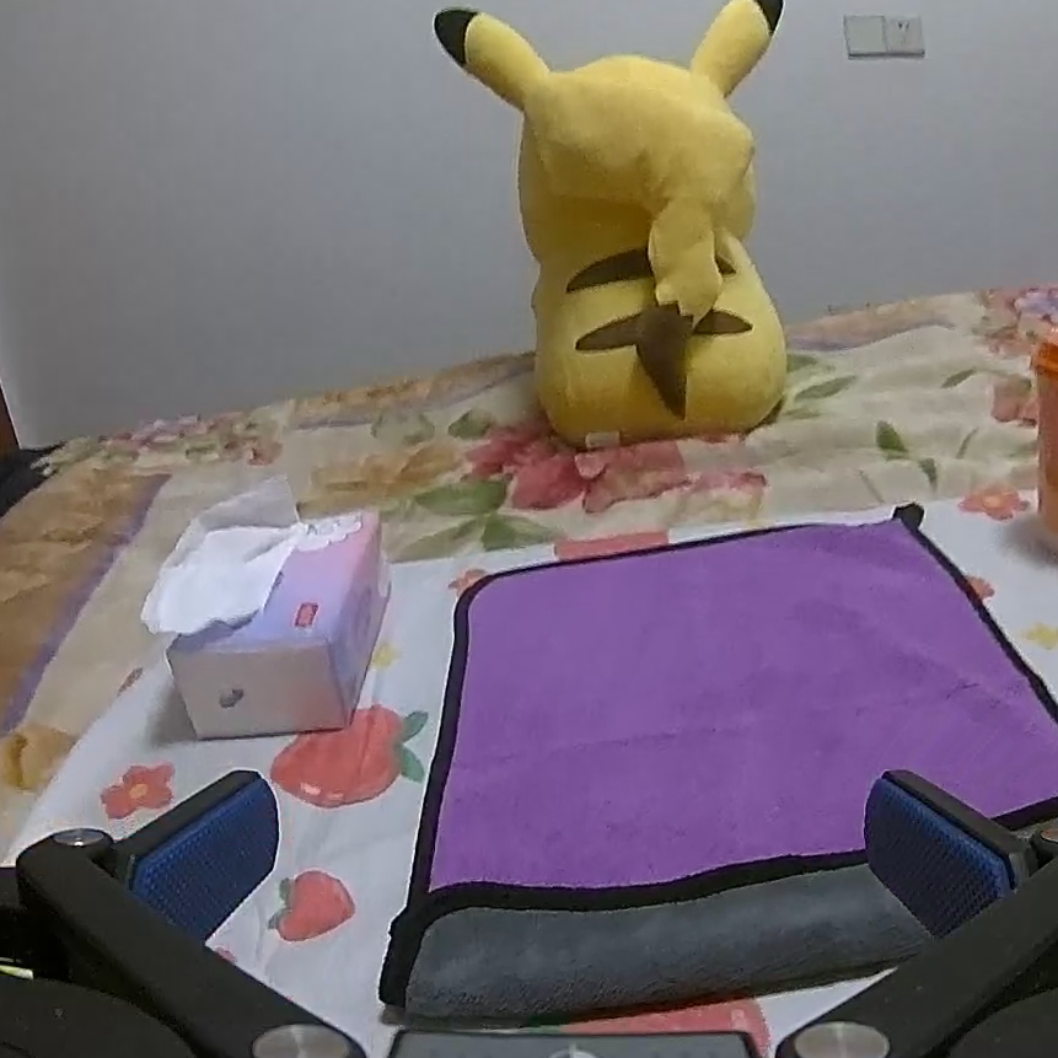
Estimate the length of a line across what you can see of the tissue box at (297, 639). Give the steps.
True size ≈ 7.3 cm
Endpoints: (266, 597), (352, 714)
Apparent size = √((352 - 266)² + (714 - 597)²) = 145 px
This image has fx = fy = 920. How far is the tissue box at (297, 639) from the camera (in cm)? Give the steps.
Depth = focal length · true size / apparent size = 920 · 7.3 / 145 = 46.3 cm
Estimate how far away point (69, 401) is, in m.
1.733
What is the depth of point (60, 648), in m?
0.568
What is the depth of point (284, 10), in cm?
142.4
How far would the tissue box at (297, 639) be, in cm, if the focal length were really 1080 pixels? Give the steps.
Depth = focal length · true size / apparent size = 1080 · 7.3 / 145 = 54.4 cm
